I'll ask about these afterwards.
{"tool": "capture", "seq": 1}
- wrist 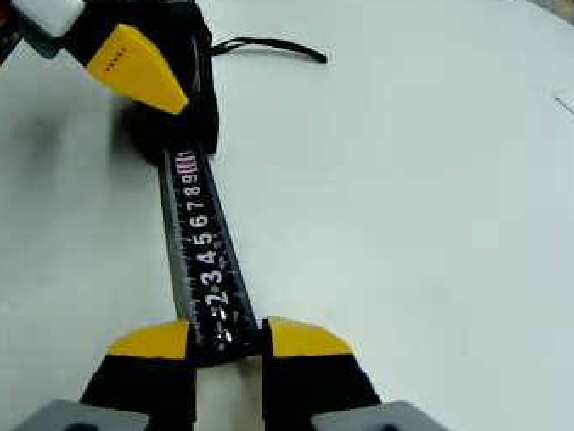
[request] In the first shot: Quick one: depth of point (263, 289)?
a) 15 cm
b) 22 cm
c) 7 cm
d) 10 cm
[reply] a) 15 cm
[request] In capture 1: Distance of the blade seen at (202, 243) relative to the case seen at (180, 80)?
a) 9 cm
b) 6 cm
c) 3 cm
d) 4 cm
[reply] a) 9 cm
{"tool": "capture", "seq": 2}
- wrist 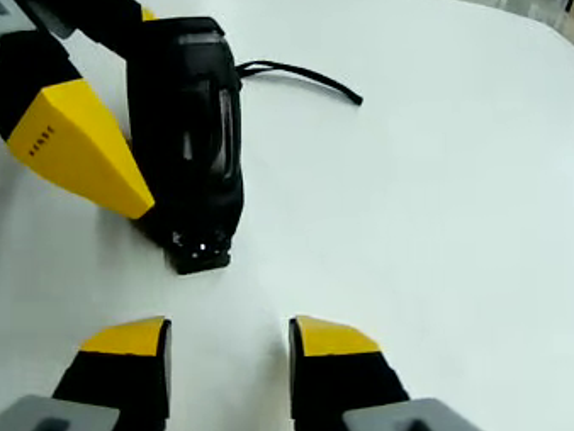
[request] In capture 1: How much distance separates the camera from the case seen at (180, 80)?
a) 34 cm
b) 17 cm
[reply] b) 17 cm
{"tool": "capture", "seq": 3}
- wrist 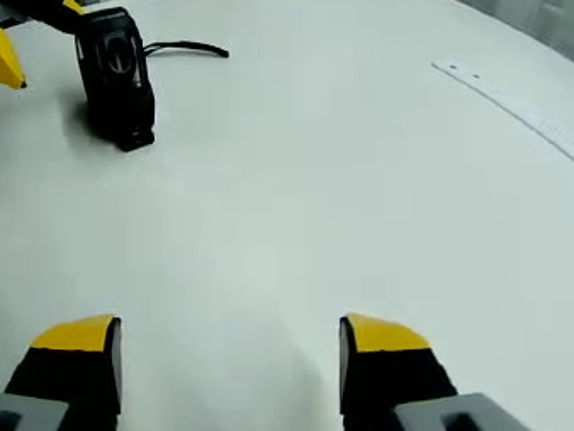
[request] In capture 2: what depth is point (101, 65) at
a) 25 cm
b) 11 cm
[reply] a) 25 cm
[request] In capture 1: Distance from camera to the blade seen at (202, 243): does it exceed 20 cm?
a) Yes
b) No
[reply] b) No
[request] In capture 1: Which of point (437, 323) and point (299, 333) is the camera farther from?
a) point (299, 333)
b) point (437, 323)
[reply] b) point (437, 323)
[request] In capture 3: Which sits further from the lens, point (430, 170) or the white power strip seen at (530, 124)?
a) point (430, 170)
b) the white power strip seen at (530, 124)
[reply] b) the white power strip seen at (530, 124)
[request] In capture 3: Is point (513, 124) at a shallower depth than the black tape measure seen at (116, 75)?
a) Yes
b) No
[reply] b) No
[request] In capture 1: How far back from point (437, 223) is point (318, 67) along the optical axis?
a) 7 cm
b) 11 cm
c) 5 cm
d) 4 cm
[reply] b) 11 cm
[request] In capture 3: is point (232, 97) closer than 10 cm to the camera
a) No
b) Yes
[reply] a) No
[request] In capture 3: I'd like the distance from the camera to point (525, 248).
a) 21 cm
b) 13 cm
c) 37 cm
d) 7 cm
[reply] a) 21 cm
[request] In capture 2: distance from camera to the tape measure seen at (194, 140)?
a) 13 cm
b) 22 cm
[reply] a) 13 cm
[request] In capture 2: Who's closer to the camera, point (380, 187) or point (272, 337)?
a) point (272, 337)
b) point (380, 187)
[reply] a) point (272, 337)
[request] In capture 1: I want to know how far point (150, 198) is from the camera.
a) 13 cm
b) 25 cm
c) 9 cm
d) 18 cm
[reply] d) 18 cm
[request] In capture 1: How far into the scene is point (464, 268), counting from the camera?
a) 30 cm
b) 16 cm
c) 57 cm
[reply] b) 16 cm
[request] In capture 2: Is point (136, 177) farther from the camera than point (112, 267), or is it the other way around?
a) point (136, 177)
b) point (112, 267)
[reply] b) point (112, 267)
